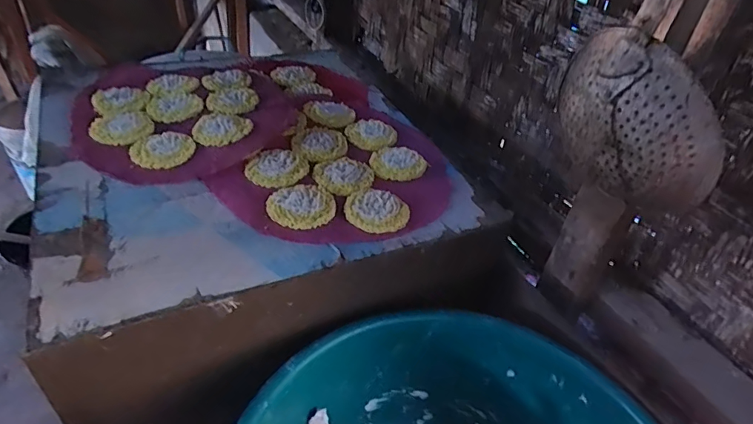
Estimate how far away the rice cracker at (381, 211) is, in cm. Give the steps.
Edge pixels: (343, 211), (410, 211)
Real size ≈ 8.2 cm
Size in the image = 410 - 343 = 67 px
Focal length ≈ 480 px
Distance from the camera = focal length × real size / size in the image = 480 × 8.2 / 67 = 58.7 cm
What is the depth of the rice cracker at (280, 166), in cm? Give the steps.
Edge pixels: (244, 168), (309, 168)
Real size ≈ 8.6 cm
Size in the image = 309 - 244 = 65 px
Distance from the camera = focal length × real size / size in the image = 480 × 8.6 / 65 = 63.5 cm
